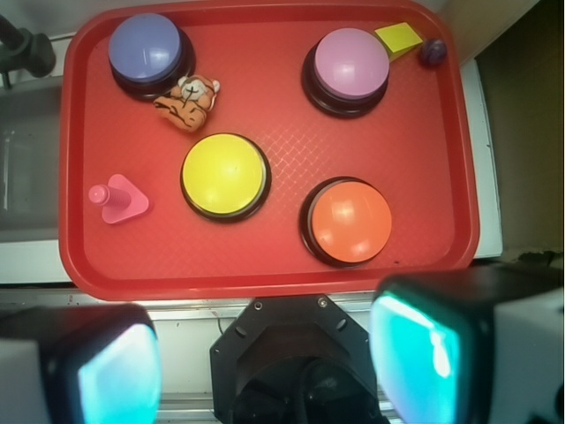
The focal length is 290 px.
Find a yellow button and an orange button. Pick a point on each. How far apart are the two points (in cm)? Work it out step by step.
Yellow button: pixel (225, 175), depth ≈ 25.9 cm
Orange button: pixel (350, 220), depth ≈ 25.8 cm
Difference in the image plane ≈ 11.8 cm
Depth difference = 25.9 − 25.8 = 0.1 cm
Straight-line distance = √(difference in the image plane² + depth difference²) = √(11.8² + 0.1²) = 11.8 cm
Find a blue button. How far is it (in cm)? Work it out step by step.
Location: (145, 49)
Edge pixels: (115, 79), (181, 30)
Size in pixels = √((181 − 115)² + (79 − 30)²) = 82 px
Actual size ≈ 8.1 cm
Depth = focal length × actual size / size in pixels = 290 × 8.1 / 82 = 28.6 cm
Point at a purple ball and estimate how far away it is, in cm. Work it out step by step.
Location: (432, 52)
Edge pixels: (419, 53), (447, 53)
Size in pixels = 447 − 419 = 28 px
Actual size ≈ 2.8 cm
Depth = focal length × actual size / size in pixels = 290 × 2.8 / 28 = 29.0 cm
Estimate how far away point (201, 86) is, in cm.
27.2
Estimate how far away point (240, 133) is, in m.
0.296
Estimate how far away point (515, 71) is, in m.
0.269
